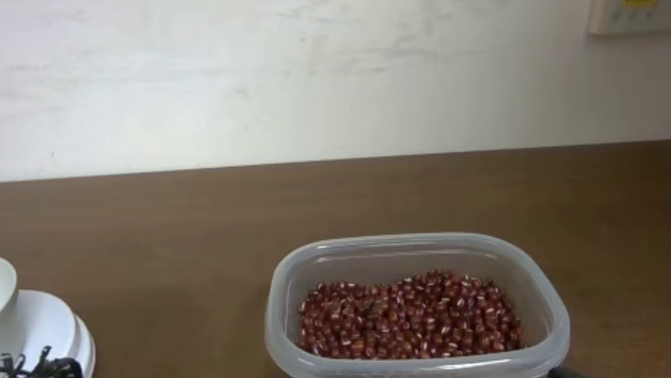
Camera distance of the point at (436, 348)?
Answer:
268 millimetres
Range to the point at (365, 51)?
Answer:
572 millimetres
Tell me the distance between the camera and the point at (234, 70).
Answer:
573 millimetres
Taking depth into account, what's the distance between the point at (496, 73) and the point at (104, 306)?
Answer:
505 millimetres
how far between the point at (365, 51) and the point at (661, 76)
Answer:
373 millimetres
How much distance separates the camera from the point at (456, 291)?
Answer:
300 millimetres
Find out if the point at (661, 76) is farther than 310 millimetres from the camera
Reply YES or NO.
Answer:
YES
